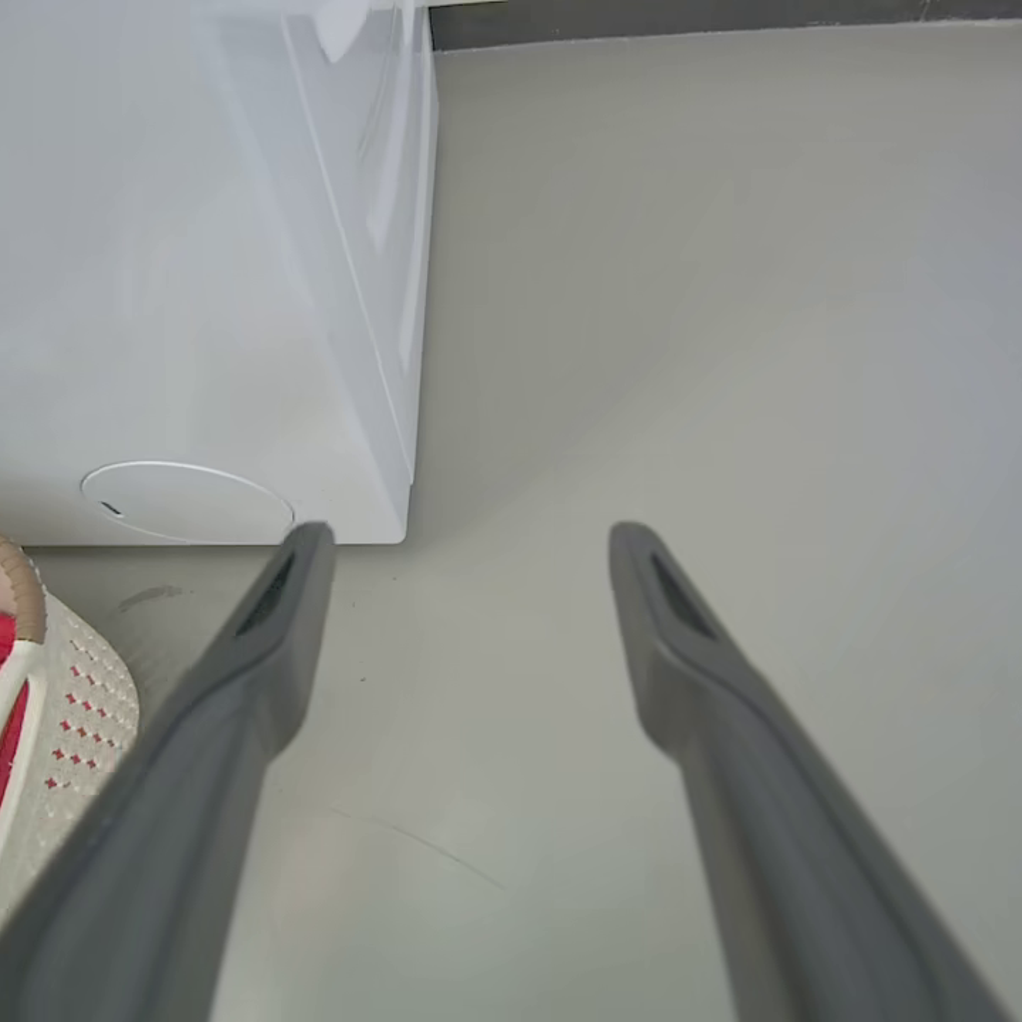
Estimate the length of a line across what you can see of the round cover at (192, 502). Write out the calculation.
Real span ≈ 11.8 cm
Opposite edges: (85, 502), (290, 502)
Span in pixels = 290 - 85 = 205 px
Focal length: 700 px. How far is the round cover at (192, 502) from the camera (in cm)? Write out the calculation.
Depth = focal length * real span / span in pixels = 700 * 11.8 / 205 = 40.3 cm
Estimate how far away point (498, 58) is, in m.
0.737
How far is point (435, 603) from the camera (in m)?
0.463
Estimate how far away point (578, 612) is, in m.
0.451
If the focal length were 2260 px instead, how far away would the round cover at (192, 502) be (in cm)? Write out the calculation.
Depth = focal length * real span / span in pixels = 2260 * 11.8 / 205 = 130.1 cm
